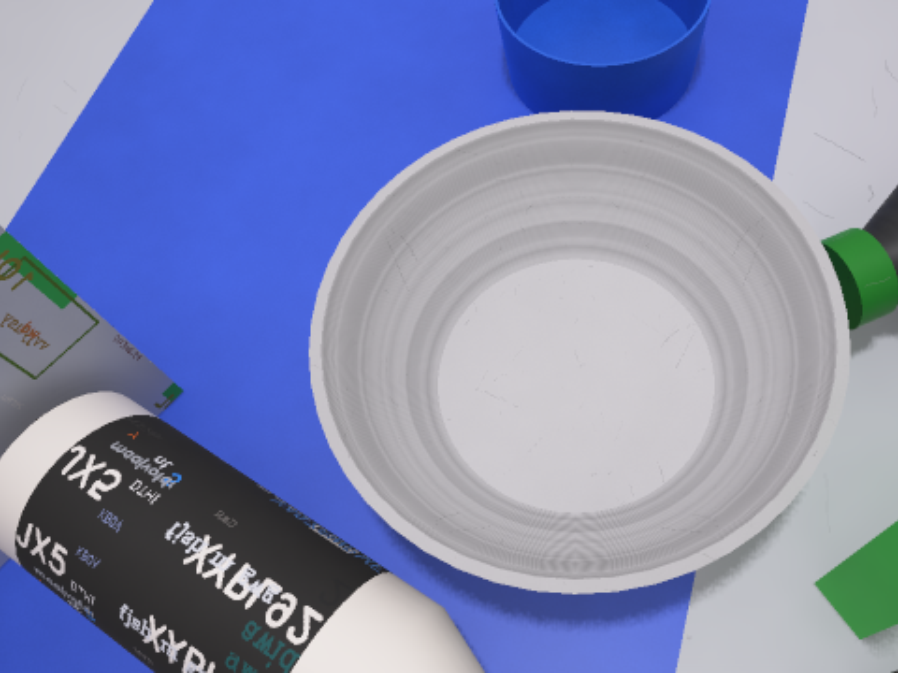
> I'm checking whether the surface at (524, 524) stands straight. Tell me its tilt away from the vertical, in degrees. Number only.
36
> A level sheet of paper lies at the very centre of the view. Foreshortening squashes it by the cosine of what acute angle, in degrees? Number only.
28
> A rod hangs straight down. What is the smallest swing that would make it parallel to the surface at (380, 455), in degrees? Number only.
32
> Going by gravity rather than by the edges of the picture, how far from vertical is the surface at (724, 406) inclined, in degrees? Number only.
37
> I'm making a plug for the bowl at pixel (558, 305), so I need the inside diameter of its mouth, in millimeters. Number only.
149
